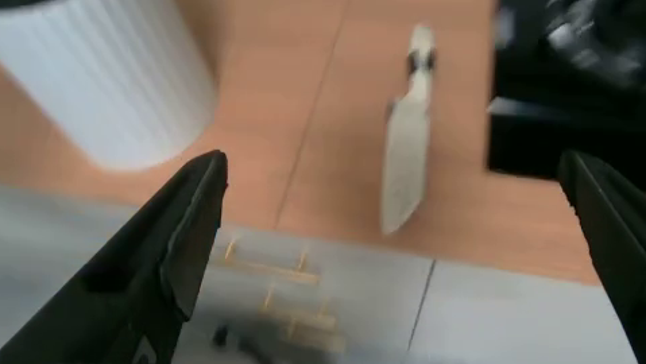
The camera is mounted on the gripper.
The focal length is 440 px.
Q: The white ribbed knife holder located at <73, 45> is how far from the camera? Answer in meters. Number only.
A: 0.347
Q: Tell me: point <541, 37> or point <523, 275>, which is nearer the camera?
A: point <523, 275>
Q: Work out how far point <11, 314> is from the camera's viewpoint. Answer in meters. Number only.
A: 1.327
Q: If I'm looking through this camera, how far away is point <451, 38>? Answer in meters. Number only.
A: 0.536
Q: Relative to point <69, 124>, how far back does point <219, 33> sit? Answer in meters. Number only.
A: 0.169
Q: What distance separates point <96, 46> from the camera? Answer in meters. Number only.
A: 0.357
